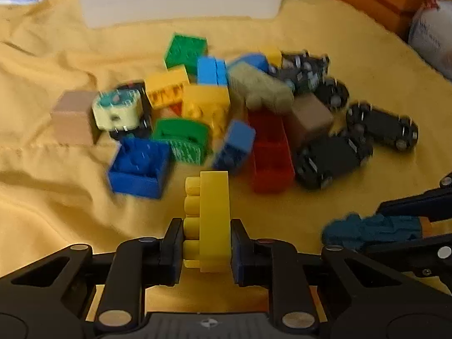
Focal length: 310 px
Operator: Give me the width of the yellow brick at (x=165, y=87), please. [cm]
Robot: 3.1 centimeters wide.
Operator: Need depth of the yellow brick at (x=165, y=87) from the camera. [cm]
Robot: About 21.1 centimeters from the camera.
